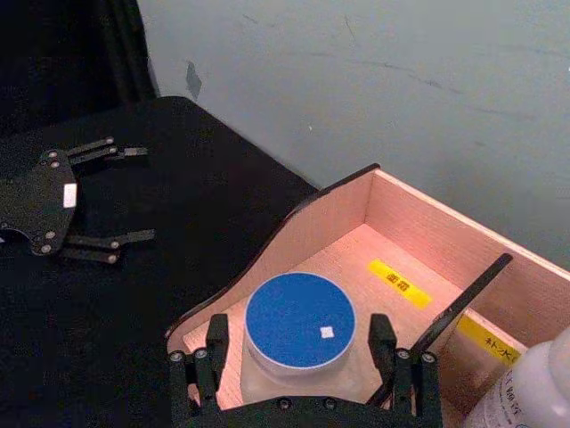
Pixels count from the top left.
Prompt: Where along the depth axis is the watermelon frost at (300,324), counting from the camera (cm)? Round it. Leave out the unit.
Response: 14

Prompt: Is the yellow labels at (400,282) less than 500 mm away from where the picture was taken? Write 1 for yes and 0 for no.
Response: 1

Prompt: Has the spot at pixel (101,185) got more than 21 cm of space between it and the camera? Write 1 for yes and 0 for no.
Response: 1

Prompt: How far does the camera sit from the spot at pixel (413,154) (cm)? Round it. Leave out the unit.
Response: 34

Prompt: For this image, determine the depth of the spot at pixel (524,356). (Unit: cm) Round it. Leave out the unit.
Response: 14

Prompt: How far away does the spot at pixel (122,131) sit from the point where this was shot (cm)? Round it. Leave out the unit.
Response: 63

